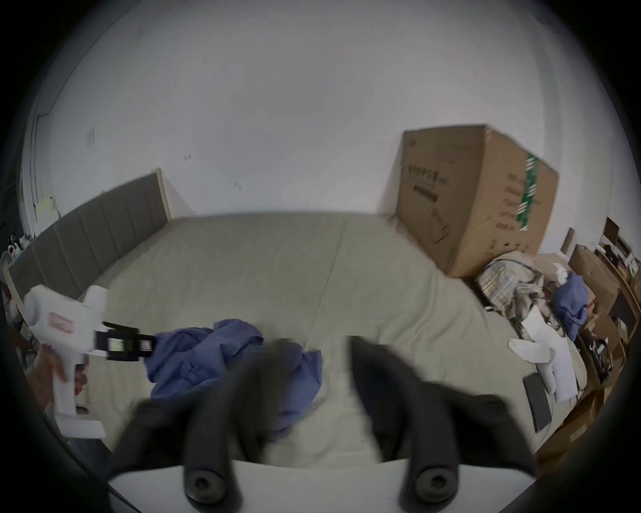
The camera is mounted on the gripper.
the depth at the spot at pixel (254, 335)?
0.277 m

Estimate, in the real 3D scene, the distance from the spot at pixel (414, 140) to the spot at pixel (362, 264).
0.659 m

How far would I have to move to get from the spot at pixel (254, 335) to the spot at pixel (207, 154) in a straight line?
1.082 m

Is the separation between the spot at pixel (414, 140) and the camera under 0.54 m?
no

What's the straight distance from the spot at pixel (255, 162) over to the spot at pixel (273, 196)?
0.217 m

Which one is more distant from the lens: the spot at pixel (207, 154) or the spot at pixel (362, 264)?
the spot at pixel (207, 154)

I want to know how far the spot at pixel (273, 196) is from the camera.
1.010 m

